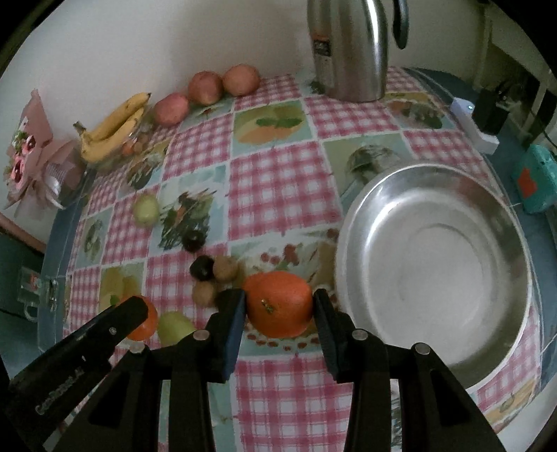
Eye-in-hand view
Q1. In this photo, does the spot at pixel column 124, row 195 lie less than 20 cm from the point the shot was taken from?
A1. nope

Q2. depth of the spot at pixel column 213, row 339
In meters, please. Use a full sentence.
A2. The camera is separated from the spot at pixel column 213, row 339 by 0.075 m.

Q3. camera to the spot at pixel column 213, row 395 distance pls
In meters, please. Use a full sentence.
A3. The spot at pixel column 213, row 395 has a depth from the camera of 0.158 m.

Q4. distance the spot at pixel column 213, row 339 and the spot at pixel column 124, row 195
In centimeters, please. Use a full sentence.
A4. The distance of the spot at pixel column 213, row 339 from the spot at pixel column 124, row 195 is about 37.5 cm.

